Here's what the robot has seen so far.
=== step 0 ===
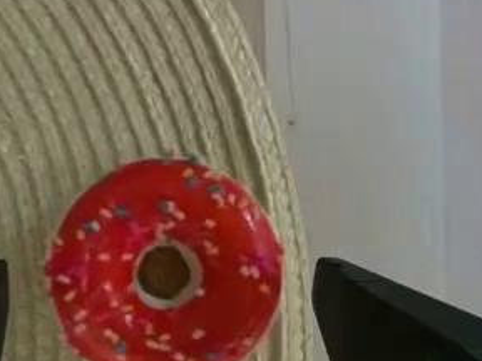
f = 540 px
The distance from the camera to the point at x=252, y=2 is 13.8cm.
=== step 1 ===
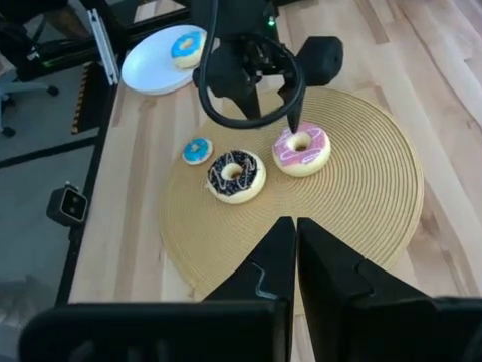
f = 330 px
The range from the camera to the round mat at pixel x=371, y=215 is 39.1cm.
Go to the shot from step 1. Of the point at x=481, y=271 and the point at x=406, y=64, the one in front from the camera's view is the point at x=481, y=271.
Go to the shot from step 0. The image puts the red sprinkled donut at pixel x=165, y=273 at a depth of 11.3cm.
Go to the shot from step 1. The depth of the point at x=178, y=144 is 56.4cm.
